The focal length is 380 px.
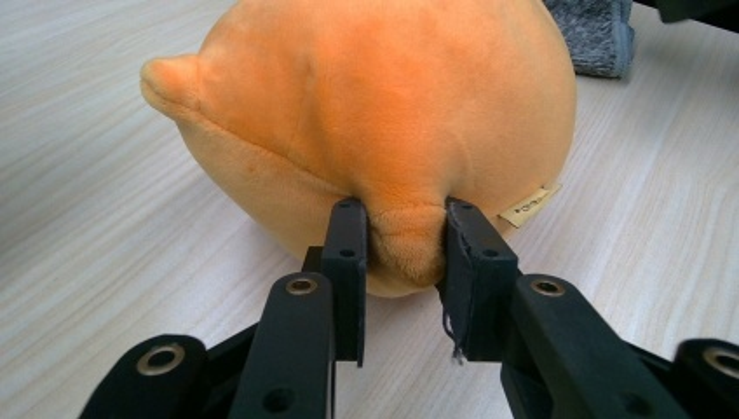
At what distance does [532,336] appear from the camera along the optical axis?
6.4 centimetres

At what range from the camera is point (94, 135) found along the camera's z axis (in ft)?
0.700

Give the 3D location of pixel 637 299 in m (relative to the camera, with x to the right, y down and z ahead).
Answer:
(0.115, 0.039, 0.162)

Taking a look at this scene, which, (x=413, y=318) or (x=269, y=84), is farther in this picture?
(x=413, y=318)

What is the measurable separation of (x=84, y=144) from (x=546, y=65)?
0.765ft

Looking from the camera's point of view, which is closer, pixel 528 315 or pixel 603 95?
pixel 528 315

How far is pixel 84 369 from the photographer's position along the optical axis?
14.2 cm

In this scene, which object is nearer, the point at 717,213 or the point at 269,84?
the point at 269,84

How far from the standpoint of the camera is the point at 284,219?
0.118m

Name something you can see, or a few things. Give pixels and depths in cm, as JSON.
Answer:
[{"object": "orange plush toy", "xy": [375, 114], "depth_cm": 10.1}]

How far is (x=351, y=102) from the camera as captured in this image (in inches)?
4.50

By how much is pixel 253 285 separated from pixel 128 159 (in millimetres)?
108

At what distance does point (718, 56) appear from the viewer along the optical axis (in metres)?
0.272

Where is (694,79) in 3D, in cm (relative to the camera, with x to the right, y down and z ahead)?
(22.2, -8.9, 25.6)

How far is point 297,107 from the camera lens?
4.75 inches

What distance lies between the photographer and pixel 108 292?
15.9cm

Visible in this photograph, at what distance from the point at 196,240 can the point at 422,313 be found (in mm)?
108
